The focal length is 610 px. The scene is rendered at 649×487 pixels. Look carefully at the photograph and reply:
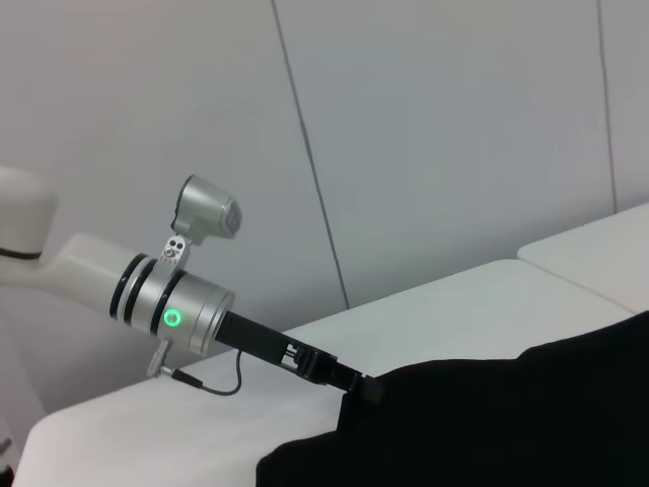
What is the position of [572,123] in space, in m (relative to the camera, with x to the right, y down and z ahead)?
(0.311, -0.157, 0.796)

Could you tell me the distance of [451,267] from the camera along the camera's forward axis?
0.82 m

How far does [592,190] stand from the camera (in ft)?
2.74

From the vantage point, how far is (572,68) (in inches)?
30.42

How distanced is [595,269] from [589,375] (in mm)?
215

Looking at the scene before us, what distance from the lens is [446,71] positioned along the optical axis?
739mm

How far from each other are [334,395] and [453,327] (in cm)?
14.9

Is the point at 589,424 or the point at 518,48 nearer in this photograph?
the point at 589,424

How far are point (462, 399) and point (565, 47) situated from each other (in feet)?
1.60

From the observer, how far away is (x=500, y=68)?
752mm

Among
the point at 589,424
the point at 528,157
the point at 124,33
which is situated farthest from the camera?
the point at 528,157

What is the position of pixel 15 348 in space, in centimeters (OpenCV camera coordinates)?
(-36.8, 12.1, 72.6)

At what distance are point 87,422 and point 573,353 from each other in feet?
1.55

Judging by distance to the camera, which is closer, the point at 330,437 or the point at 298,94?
the point at 330,437

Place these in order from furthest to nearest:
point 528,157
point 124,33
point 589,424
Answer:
1. point 528,157
2. point 124,33
3. point 589,424

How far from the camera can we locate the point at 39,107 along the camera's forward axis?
0.65m

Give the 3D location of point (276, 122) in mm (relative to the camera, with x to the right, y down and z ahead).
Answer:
(-63, -143, 712)

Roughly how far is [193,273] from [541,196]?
463 millimetres

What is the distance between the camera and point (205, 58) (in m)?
0.67

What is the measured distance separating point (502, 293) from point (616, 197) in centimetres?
29.1

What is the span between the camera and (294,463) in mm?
468

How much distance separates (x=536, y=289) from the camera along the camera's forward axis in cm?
66.3
